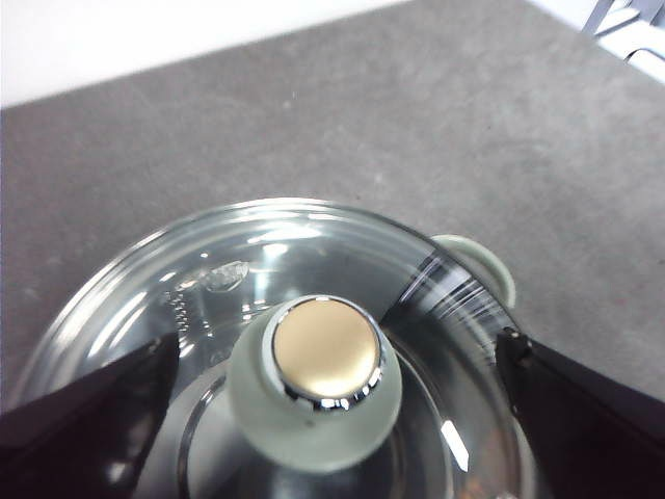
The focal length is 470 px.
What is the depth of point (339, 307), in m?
0.19
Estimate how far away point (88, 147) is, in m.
0.48
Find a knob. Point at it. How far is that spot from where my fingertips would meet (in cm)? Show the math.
Where the fingertips would meet: pixel (339, 345), depth ~ 13.3 cm
Knob: pixel (317, 389), depth ~ 17.2 cm
Ahead = object depth - fingertip depth = 17.2 - 13.3 = 3.9 cm
Right of the fingertips ~ -0.8 cm
Down from the fingertips ~ 2.4 cm
Straight-line distance = sqrt(ahead**2 + right**2 + down**2) = sqrt(3.9**2 + (-0.8)**2 + 2.4**2) = 4.6 cm
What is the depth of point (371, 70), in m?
0.65
